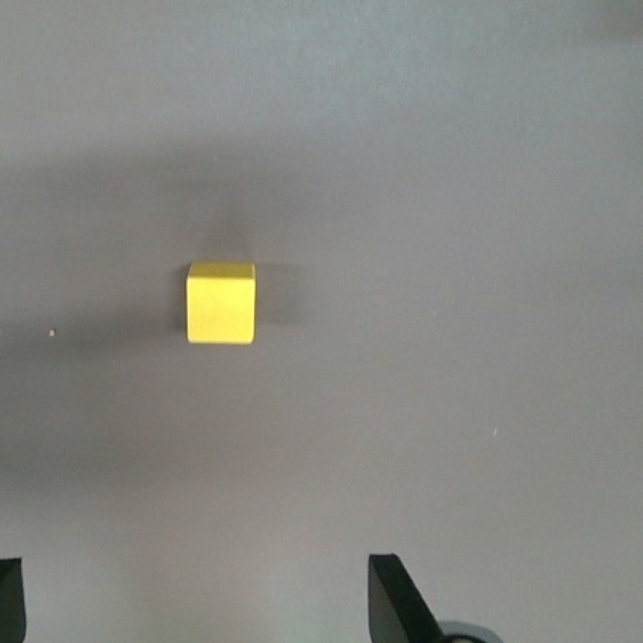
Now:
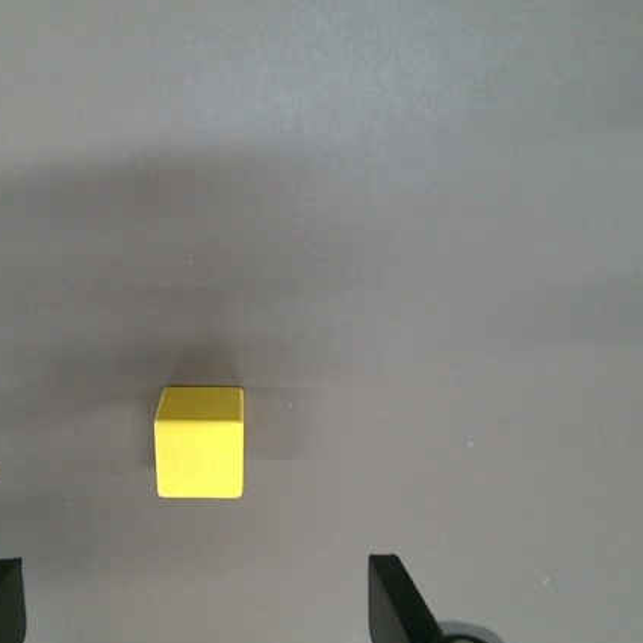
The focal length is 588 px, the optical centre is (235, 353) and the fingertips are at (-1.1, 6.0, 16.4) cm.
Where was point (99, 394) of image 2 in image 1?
[139, 266]
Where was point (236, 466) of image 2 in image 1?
[249, 317]
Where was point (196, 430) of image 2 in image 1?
[219, 285]
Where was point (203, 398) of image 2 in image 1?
[224, 266]
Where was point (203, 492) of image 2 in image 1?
[223, 338]
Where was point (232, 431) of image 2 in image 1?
[246, 287]
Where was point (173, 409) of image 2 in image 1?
[200, 271]
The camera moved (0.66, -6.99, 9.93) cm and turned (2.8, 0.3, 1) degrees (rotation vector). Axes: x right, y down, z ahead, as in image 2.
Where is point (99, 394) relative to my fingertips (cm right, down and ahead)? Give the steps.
Match in image 1: (139, 266)
Lens distortion: small
Without the rotation = (139, 266) rotated by (-2.8, -0.3, -1) degrees = (135, 297)
Disparity in y = 297 − 394 = -97 px
Pixels from centre = 297 − 353 = -56 px
Depth = (focal length × move down − pixels from centre × move ahead) ÷ disparity = (588 × (-6.99) − (-56) × 9.93) ÷ (-97) = (-4110.12 − (-556.08)) ÷ (-97) = -3554.04 ÷ (-97) = 36.6 cm
Right of the camera = (x − centre x) × depth ÷ focal length = (99 − 235) × 36.6 ÷ 588 = -8.5 cm
Down from the camera = (y − centre y) × depth ÷ focal length = (394 − 353) × 36.6 ÷ 588 = 2.6 cm
Offset = (right, down, depth) − fingertips = (-8.5, 2.6, 36.6) − (-1.1, 6.0, 16.4) = (-7.4, -3.4, 20.2) cm
Would closing now pinch that exact spot? no
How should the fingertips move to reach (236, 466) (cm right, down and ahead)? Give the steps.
Match in image 1: (249, 317)
Lens distortion: small
Without the rotation = (249, 317) rotated by (-2.8, -0.3, -1) degrees = (246, 346)
Disparity in y = 346 − 466 = -120 px
Pixels from centre = 346 − 353 = -7 px
Depth = (focal length × move down − pixels from centre × move ahead) ÷ disparity = (588 × (-6.99) − (-7) × 9.93) ÷ (-120) = (-4110.12 − (-69.51)) ÷ (-120) = -4040.61 ÷ (-120) = 33.7 cm
Right of the camera = (x − centre x) × depth ÷ focal length = (236 − 235) × 33.7 ÷ 588 = 0.1 cm
Down from the camera = (y − centre y) × depth ÷ focal length = (466 − 353) × 33.7 ÷ 588 = 6.5 cm
Offset = (right, down, depth) − fingertips = (0.1, 6.5, 33.7) − (-1.1, 6.0, 16.4) = (1.2, 0.5, 17.3) cm
Would closing now pinch that exact spot? no
